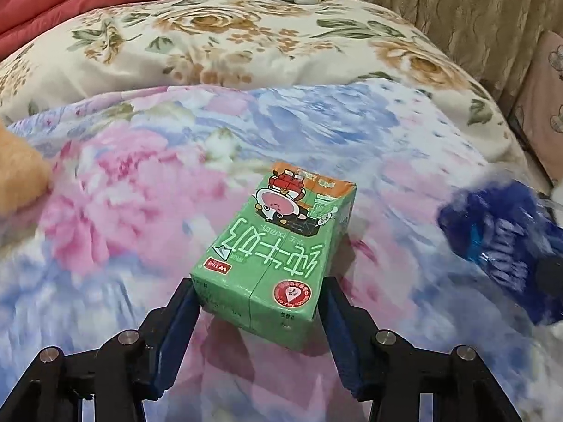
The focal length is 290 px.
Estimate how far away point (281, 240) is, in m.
0.11
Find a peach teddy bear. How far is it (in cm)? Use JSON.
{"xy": [15, 169], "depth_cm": 14.4}
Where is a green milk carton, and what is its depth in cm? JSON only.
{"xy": [258, 277], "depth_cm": 9.7}
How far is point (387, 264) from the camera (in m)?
0.15
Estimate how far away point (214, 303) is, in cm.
10.4
